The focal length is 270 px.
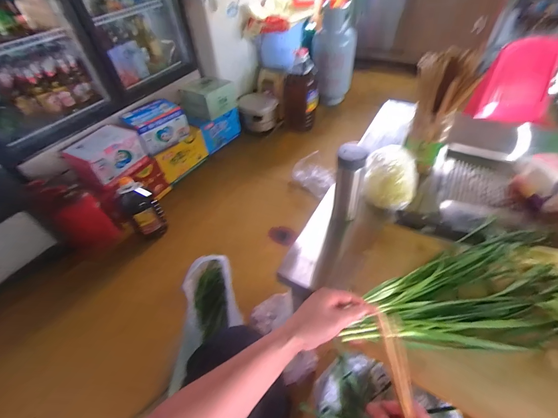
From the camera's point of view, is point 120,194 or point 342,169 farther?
point 120,194

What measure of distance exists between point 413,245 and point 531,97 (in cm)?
137.3

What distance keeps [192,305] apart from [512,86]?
6.004ft

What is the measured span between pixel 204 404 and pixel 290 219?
138.0 cm

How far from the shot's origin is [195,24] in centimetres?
167.1

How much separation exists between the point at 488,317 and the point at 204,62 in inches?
78.76

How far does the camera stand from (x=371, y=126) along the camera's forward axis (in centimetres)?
96.2

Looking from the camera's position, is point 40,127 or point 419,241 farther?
point 40,127

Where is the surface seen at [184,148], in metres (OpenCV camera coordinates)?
(-0.570, -0.368, 1.627)

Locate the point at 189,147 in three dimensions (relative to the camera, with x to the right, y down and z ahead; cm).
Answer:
(-55.2, -37.8, 165.9)

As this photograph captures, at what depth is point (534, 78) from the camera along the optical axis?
1.304 metres

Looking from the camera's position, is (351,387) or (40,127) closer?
(351,387)

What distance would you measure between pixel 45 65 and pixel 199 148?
81.6 centimetres

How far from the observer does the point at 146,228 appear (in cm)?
128.5

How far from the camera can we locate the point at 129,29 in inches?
65.34

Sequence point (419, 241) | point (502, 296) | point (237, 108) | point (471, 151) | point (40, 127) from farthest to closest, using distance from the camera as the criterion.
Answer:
1. point (237, 108)
2. point (40, 127)
3. point (471, 151)
4. point (419, 241)
5. point (502, 296)

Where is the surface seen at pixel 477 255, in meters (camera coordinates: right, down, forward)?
(0.397, 0.093, 0.537)

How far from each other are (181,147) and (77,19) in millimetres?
701

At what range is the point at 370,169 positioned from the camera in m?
0.690

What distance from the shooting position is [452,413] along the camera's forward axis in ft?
1.969

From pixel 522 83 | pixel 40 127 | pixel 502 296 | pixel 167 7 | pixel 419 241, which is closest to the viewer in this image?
pixel 502 296

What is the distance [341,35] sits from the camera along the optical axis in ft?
6.323

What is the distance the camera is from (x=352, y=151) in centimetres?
56.4
